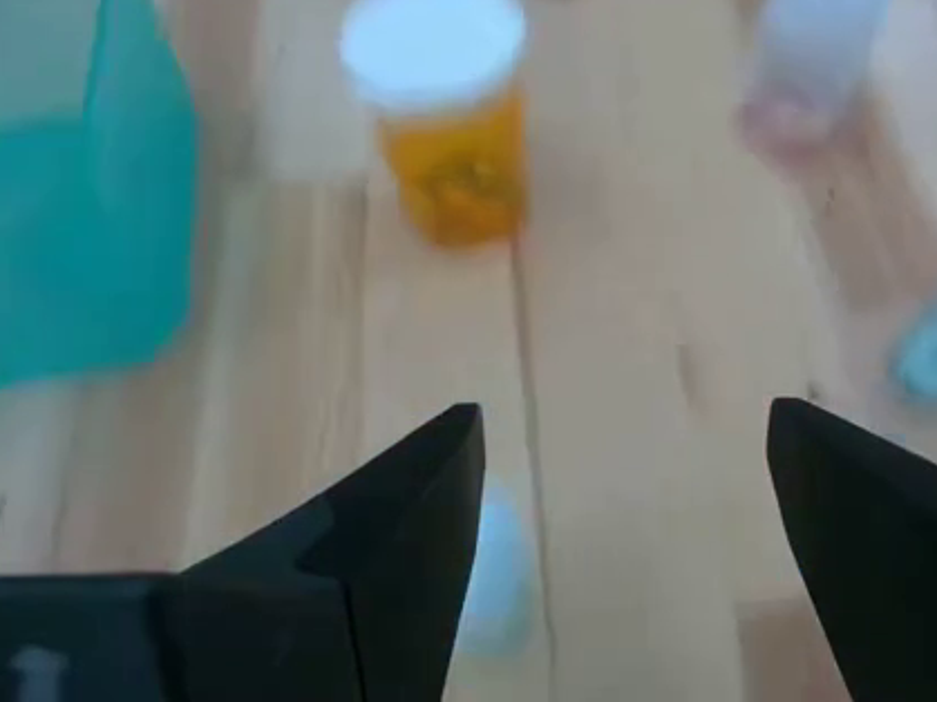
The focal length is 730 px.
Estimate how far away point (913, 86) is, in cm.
25.9
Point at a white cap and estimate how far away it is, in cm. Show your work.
Pixel: (437, 23)
Edges: (341, 38), (524, 38)
Span in pixels = 524 - 341 = 183 px
Actual span ≈ 4.6 cm
Distance from the camera = focal length * actual span / span in pixels = 730 * 4.6 / 183 = 18.3 cm
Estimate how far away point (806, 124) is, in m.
0.23
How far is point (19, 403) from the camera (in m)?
0.20
